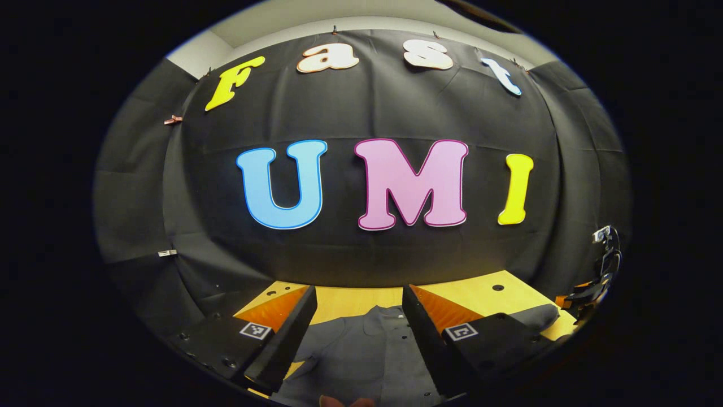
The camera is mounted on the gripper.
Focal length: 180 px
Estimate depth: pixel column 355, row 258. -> About 24.2 in.
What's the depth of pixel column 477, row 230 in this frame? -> Pixel column 477, row 230 sits about 21.1 in away.
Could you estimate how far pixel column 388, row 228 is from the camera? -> It's about 22.0 in away.
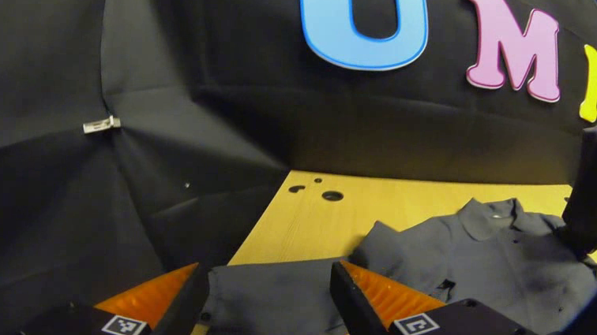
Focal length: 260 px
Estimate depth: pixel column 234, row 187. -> About 28.6 in.
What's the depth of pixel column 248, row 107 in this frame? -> Pixel column 248, row 107 sits about 24.8 in away.
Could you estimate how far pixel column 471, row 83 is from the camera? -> It's about 18.9 in away.
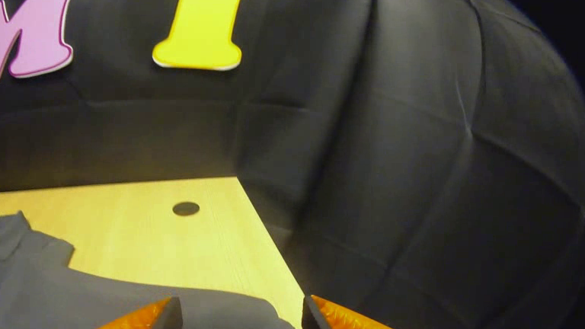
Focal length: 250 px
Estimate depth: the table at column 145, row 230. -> About 13.5 in.
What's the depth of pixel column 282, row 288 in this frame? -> Pixel column 282, row 288 sits about 11.2 in away.
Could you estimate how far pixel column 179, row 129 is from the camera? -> It's about 18.2 in away.
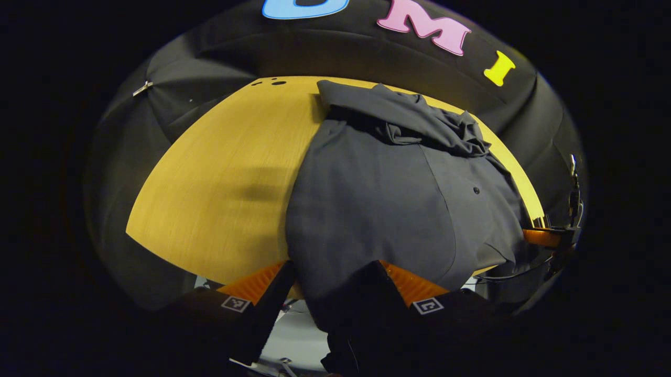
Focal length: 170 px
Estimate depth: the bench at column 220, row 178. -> About 7.6 in.
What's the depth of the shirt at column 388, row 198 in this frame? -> The shirt at column 388, row 198 sits about 7.7 in away.
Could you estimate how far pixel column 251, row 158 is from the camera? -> It's about 8.6 in away.
